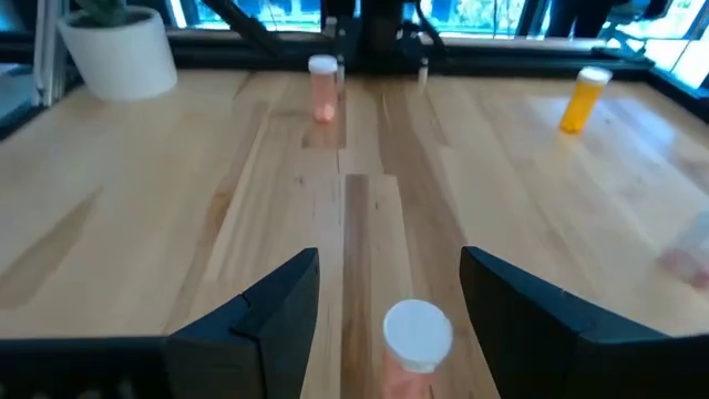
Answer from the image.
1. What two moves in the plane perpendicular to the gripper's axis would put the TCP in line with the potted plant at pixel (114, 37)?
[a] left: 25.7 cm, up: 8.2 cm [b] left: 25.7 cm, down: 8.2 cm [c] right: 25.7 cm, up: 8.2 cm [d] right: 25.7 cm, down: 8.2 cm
a
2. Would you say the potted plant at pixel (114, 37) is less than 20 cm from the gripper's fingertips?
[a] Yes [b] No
b
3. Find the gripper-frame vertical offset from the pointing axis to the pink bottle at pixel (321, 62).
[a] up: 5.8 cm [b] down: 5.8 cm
a
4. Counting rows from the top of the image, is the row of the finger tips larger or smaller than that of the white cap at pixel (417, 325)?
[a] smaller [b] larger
a
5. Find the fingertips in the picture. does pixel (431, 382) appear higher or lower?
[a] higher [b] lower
b
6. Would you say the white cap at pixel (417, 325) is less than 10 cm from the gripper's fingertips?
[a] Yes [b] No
a
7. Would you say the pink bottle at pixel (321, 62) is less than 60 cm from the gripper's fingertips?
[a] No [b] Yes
b
